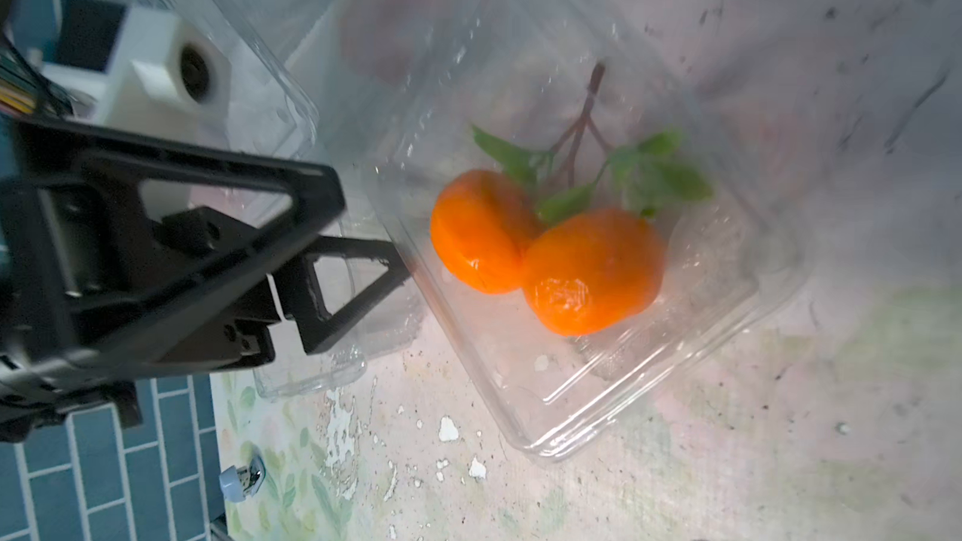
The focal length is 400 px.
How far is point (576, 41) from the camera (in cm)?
20.6
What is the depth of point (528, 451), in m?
0.256
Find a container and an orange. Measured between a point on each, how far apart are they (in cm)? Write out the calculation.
Container: pixel (531, 31), depth ≈ 22.1 cm
Orange: pixel (595, 263), depth ≈ 15.1 cm
Difference across the image ≈ 13.2 cm
Depth difference = 22.1 − 15.1 = 7.0 cm
Distance = √(difference across the image² + depth difference²) = √(13.2² + 7.0²) = 14.9 cm
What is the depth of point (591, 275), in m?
0.152
